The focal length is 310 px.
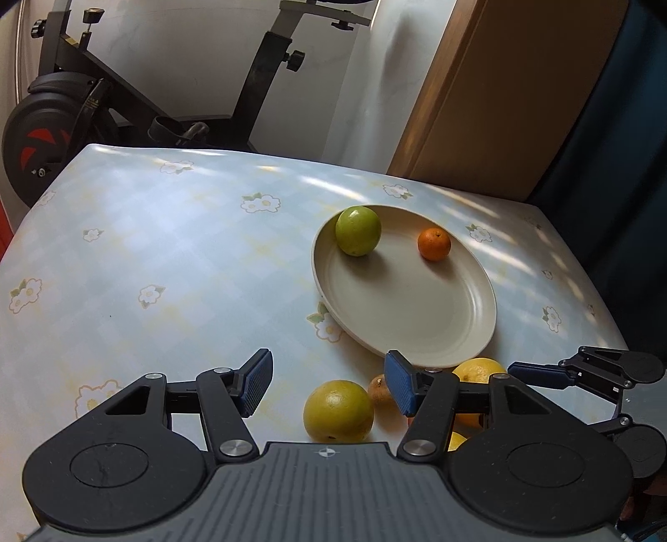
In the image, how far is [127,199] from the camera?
300 millimetres

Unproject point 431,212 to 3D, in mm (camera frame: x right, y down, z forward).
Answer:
(146, -101, 421)

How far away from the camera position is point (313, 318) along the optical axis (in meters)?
0.265

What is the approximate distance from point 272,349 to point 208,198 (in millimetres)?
197

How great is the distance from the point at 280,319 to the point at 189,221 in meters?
0.149

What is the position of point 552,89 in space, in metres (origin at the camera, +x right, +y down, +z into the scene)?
(0.392, -0.338, 0.358)

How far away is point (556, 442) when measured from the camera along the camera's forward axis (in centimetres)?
5.1

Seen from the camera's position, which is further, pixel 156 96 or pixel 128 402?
pixel 156 96

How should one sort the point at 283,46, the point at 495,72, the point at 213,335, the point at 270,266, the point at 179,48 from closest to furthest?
the point at 213,335 → the point at 270,266 → the point at 495,72 → the point at 283,46 → the point at 179,48

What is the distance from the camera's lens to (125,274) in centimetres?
24.2

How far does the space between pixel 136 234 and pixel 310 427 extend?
248mm

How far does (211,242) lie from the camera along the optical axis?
28.9 centimetres

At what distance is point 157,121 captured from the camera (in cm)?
48.5

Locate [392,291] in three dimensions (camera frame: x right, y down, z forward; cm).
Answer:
(6.2, 0.8, 30.1)

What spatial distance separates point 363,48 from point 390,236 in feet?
2.300

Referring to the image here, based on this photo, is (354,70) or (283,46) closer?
(283,46)

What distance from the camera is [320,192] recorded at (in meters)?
0.383

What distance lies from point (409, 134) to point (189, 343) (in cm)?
46.7

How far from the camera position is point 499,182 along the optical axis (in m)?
0.532

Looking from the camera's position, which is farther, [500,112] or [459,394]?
[500,112]

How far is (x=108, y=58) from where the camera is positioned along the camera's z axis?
0.603 meters

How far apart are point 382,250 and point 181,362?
0.228 meters

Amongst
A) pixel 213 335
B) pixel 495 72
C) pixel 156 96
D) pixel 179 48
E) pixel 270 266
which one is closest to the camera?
pixel 213 335
